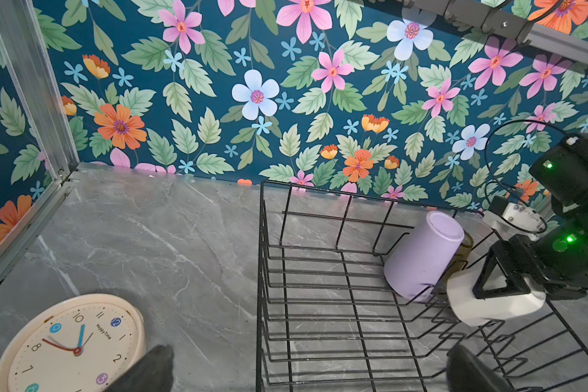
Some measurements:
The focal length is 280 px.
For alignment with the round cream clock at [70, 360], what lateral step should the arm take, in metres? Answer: left 0.254 metres
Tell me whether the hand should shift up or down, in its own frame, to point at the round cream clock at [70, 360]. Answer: down
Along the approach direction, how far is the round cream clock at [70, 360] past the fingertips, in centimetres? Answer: 13.6 centimetres
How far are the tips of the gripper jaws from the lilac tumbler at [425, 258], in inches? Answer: 14.7 inches
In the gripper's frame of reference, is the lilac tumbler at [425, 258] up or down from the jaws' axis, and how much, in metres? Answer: down 0.174 metres
